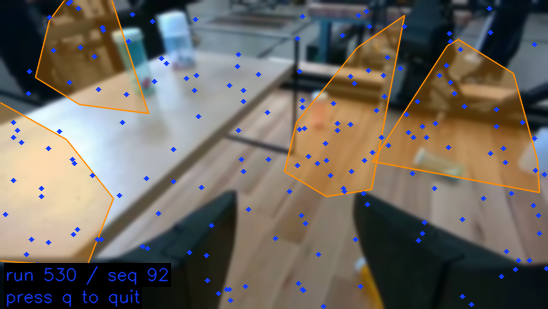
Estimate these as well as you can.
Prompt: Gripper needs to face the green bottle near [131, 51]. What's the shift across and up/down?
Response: 15.7 cm to the left and 6.0 cm up

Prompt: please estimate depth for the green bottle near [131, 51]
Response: approximately 27.9 cm

